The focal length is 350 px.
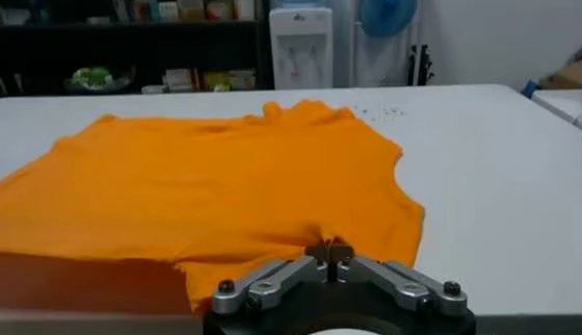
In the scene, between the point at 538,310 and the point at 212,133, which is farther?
the point at 212,133

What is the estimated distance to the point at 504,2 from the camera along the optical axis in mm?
1799

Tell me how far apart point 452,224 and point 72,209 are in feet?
1.403

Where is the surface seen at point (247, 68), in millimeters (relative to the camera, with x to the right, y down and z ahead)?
(-254, -589, 2070)

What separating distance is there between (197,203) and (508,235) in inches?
13.29

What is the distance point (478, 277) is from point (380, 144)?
0.265m

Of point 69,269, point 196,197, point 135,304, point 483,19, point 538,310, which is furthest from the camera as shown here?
point 483,19

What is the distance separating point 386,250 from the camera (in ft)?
1.040

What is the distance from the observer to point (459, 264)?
30.2cm

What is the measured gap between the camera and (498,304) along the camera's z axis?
26.1cm

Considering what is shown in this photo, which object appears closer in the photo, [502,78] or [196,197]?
[196,197]

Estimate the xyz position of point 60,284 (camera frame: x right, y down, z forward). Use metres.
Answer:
(-0.205, 0.105, 0.317)

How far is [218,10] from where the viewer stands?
1.869m

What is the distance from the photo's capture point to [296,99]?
2.420ft

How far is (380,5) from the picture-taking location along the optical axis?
1469 mm

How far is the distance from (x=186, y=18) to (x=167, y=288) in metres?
1.889

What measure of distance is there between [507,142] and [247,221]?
0.414 metres

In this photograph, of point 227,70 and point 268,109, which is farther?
point 227,70

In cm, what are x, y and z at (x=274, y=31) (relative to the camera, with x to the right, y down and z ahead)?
(-7.4, -63.8, 163.1)

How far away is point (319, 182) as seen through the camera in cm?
43.6

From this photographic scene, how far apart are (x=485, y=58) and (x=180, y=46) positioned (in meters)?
1.789

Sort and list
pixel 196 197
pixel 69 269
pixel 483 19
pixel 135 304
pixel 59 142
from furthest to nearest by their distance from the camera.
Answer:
1. pixel 483 19
2. pixel 59 142
3. pixel 196 197
4. pixel 69 269
5. pixel 135 304

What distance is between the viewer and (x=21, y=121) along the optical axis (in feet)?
2.329
